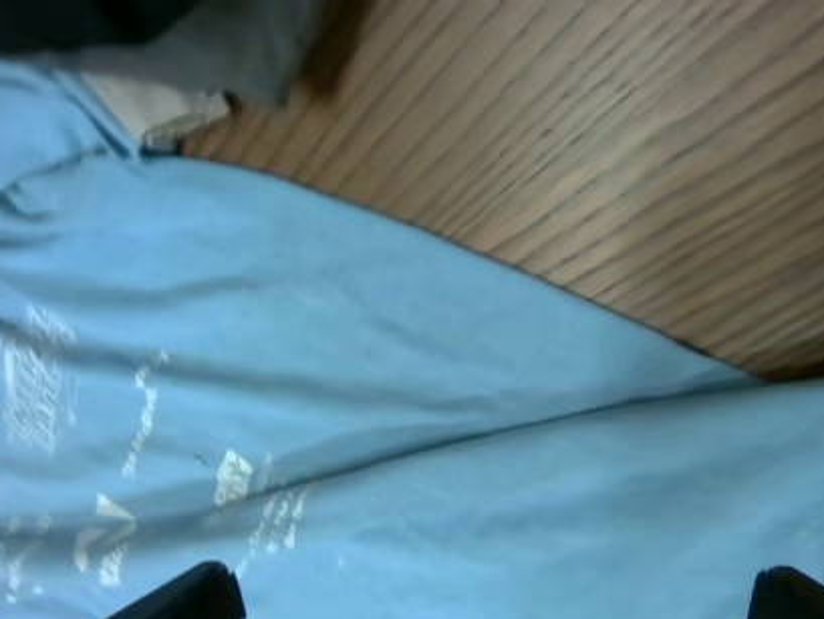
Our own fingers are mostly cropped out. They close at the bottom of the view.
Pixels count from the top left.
Query: Lateral shift needed to align the end effector with the fabric @ (192, 369)? Roughly is fine.
Result: Left: 0.15 metres
Query: how far till the fingertips are even with the fabric @ (192, 369)
Roughly is fine.
Result: 0.22 metres
